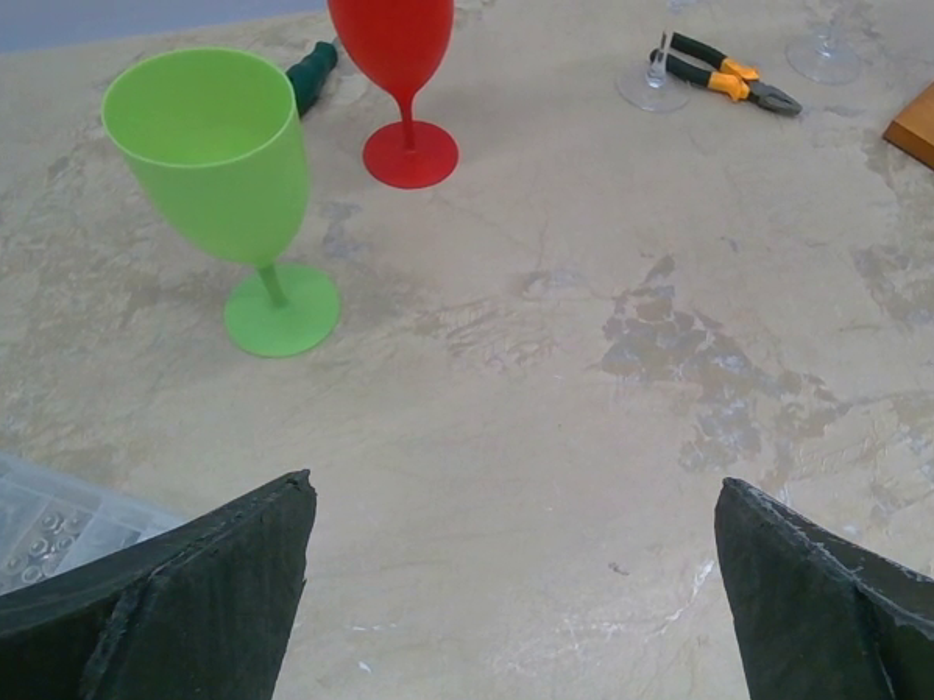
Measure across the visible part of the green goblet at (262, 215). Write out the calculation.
Real span ≈ 18.0 cm
Edges: (166, 53), (331, 329)
Span in the image = sqrt((331 - 166)^2 + (329 - 53)^2) = 322 px
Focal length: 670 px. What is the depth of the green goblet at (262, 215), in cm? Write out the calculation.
Distance = focal length * real span / span in the image = 670 * 18.0 / 322 = 37.5 cm
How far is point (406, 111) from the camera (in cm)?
48.7
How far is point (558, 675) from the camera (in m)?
0.36
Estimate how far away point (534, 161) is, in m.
0.54
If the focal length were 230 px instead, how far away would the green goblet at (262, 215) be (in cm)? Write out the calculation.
Distance = focal length * real span / span in the image = 230 * 18.0 / 322 = 12.9 cm
